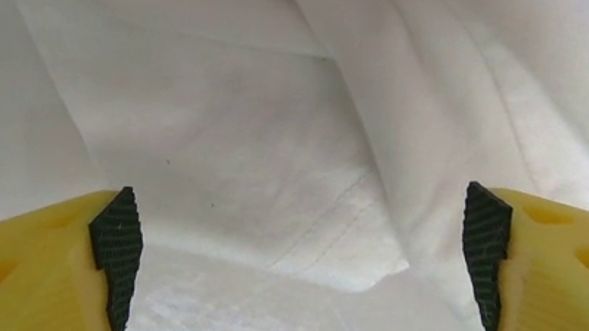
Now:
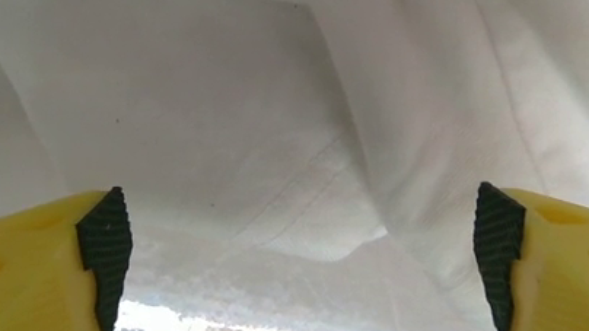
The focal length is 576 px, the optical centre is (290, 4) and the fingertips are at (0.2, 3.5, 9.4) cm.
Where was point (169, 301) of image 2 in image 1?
[211, 327]
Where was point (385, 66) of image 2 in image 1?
[404, 112]
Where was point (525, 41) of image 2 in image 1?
[529, 91]
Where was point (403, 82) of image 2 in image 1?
[420, 126]
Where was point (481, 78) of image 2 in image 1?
[491, 123]
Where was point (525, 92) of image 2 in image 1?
[532, 136]
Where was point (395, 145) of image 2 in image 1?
[414, 182]
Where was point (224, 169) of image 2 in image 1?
[260, 205]
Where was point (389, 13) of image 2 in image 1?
[407, 65]
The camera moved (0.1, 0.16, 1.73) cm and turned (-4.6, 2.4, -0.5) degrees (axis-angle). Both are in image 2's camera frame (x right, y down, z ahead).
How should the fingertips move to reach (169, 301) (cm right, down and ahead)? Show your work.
Same point in image 1: (211, 327)
Lens distortion: small
With the camera's turn undone = (211, 327) rotated by (4.6, -2.4, 0.5) degrees = (187, 270)
Disparity in y = 270 − 301 = -31 px
Pixels from centre = 270 − 4 = 266 px
Depth = (focal length × move down − pixels from centre × move ahead) ÷ disparity = (576 × 0.16 − 266 × 1.73) ÷ (-31) = (92.16 − 460.18) ÷ (-31) = -368.02 ÷ (-31) = 11.9 cm
Right of the camera = (x − centre x) × depth ÷ focal length = (169 − 290) × 11.9 ÷ 576 = -2.5 cm
Down from the camera = (y − centre y) × depth ÷ focal length = (301 − 4) × 11.9 ÷ 576 = 6.1 cm
Offset = (right, down, depth) − fingertips = (-2.5, 6.1, 11.9) − (0.2, 3.5, 9.4) = (-2.7, 2.6, 2.5) cm
Between the fingers? no
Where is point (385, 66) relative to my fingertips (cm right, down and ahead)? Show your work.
Same point in image 1: (404, 112)
Lens distortion: small
With the camera's turn undone = (404, 112) rotated by (4.6, -2.4, 0.5) degrees = (377, 65)
Disparity in x = 377 − 385 = -8 px, too small to triangulate
Estimated depth ≈ 12.0 cm
Right of the camera = (x − centre x) × depth ÷ focal length = (385 − 290) × 12.0 ÷ 576 = 2.0 cm
Down from the camera = (y − centre y) × depth ÷ focal length = (66 − 4) × 12.0 ÷ 576 = 1.3 cm
Offset = (right, down, depth) − fingertips = (2.0, 1.3, 12.0) − (0.2, 3.5, 9.4) = (1.8, -2.2, 2.6) cm
Between the fingers? no
